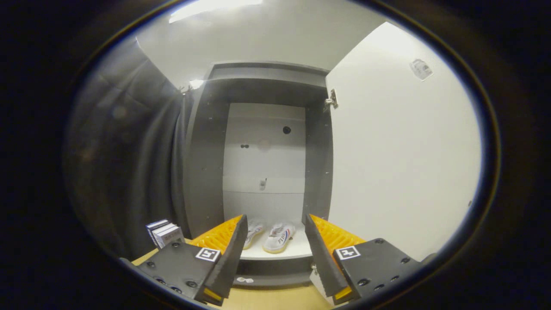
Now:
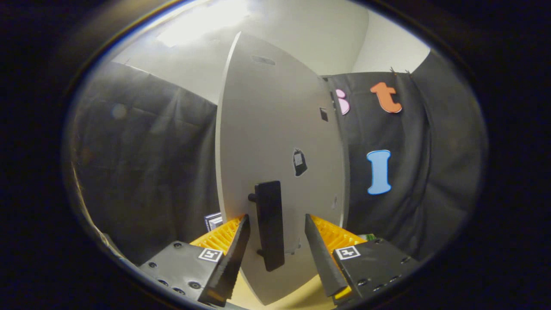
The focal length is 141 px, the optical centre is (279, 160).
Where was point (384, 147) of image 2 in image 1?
hidden
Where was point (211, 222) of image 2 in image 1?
[154, 232]
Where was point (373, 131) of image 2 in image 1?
hidden
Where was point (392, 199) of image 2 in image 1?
hidden
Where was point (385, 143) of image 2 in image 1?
hidden
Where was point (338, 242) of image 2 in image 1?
on the gripper
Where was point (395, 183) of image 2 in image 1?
hidden
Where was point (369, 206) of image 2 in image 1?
hidden
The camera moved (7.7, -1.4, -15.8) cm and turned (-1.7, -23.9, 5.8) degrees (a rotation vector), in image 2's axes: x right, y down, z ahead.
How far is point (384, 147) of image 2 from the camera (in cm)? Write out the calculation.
Same point in image 1: hidden, so can't triangulate
Depth by eye ≈ 67.4 cm
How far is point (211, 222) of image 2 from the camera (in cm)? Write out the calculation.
Same point in image 1: (154, 232)
Lens distortion: too large to triangulate
Depth by eye ≈ 63.3 cm
